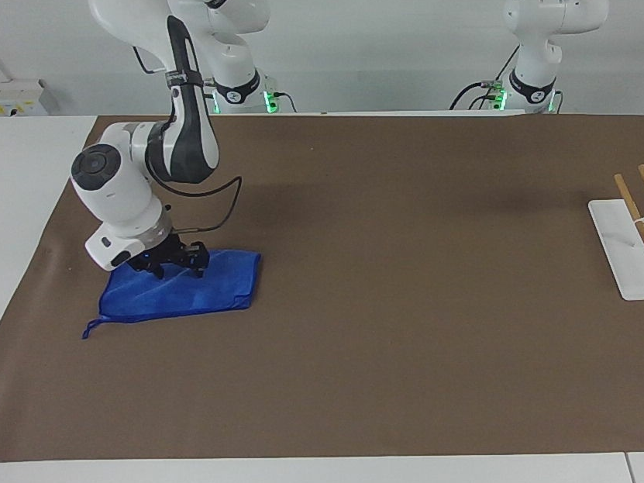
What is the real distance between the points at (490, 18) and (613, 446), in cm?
142.9
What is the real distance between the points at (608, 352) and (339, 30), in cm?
138.7
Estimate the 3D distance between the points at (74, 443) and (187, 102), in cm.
59.0
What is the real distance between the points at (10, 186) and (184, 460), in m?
0.77
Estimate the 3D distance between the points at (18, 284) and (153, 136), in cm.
50.9
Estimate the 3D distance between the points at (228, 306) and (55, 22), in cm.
140.7
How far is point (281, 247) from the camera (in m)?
1.01
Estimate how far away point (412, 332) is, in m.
0.91
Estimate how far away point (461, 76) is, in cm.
194.5
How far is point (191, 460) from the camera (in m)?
0.77
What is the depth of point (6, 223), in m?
1.03
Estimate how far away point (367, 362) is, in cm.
87.1
